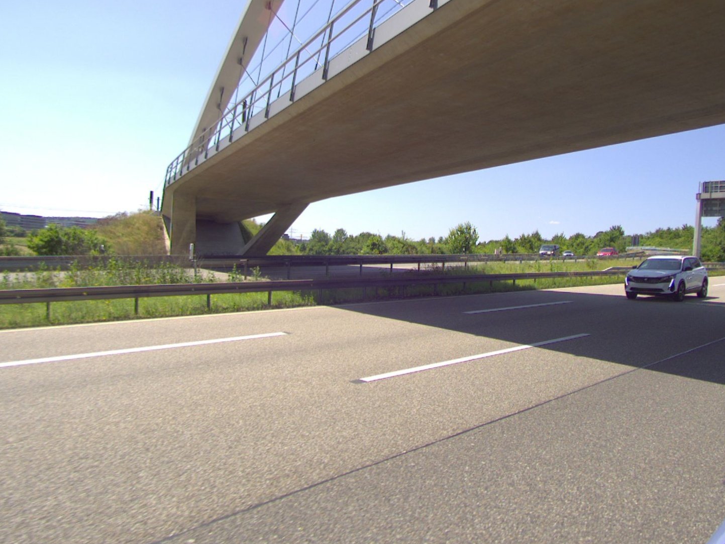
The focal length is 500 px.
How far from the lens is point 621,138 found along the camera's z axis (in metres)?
17.5

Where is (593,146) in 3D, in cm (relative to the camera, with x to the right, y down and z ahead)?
(877, -460, 1897)

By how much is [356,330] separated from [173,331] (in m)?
3.67

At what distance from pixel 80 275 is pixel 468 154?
1521cm

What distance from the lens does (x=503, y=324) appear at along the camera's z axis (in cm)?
1112

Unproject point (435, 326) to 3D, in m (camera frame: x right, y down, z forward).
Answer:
(1.58, 1.13, 10.94)

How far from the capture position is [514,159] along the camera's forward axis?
2169 centimetres

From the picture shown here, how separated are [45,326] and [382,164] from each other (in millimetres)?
16617

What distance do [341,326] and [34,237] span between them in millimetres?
25456

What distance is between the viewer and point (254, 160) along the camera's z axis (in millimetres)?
23206

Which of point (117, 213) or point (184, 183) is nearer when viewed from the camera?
point (184, 183)

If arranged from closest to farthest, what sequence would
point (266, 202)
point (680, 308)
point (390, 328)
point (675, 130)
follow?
point (390, 328) < point (680, 308) < point (675, 130) < point (266, 202)

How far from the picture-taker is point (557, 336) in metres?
9.63

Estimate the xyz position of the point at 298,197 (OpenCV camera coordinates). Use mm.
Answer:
(-5036, -5587, 38920)

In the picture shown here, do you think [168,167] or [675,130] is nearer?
[675,130]

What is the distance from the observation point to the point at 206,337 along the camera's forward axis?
30.4 feet

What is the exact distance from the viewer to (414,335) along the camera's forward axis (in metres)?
9.55

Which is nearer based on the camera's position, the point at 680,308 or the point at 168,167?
the point at 680,308

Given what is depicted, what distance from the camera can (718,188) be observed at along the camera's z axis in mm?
50929

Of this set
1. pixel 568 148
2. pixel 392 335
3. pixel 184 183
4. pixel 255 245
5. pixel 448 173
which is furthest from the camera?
pixel 255 245

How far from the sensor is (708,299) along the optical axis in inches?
708

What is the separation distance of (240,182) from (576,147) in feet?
67.1

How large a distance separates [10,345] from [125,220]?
4696 centimetres
